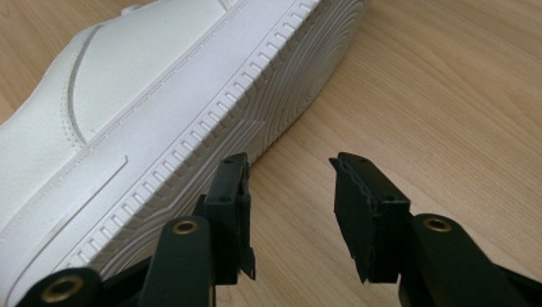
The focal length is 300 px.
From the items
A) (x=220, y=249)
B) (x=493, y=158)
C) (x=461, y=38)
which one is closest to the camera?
(x=220, y=249)

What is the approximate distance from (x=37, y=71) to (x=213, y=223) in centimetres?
27.2

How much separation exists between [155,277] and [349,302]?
13.9 centimetres

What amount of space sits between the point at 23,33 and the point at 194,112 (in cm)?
27.3

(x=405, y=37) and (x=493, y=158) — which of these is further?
(x=405, y=37)

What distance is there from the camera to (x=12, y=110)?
0.23m

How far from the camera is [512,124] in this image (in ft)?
0.67

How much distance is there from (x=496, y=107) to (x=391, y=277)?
196mm

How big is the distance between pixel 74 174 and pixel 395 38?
0.24 m

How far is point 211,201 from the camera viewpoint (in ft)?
0.24

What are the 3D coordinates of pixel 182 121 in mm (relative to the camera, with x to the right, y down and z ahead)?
(-34, -12, 113)

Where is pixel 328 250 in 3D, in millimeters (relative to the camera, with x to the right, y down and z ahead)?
(34, 57, 174)

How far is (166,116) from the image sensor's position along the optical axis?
114 mm

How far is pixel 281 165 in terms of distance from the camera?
19.9cm

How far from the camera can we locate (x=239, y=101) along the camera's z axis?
0.12 m

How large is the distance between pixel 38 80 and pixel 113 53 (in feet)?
0.58

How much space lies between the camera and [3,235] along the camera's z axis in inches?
4.20

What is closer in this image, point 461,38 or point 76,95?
point 76,95

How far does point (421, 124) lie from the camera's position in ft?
0.68

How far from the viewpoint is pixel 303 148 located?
20.3 centimetres

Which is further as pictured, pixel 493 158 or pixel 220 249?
pixel 493 158

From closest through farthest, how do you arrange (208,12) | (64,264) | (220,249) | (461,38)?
(220,249), (64,264), (208,12), (461,38)

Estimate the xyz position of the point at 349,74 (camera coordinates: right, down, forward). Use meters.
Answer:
(0.061, -0.061, 0.229)
